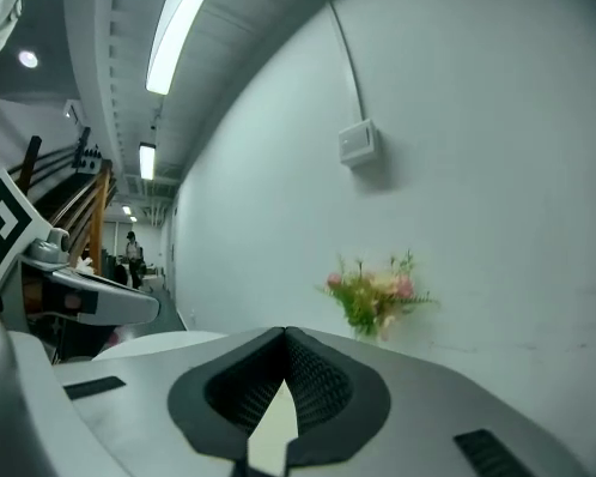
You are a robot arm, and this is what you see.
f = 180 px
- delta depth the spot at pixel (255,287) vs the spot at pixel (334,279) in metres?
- 0.379 m
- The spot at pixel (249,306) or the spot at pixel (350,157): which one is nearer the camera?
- the spot at pixel (350,157)
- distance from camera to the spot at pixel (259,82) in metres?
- 0.853 m
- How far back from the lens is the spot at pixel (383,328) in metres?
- 0.252 m
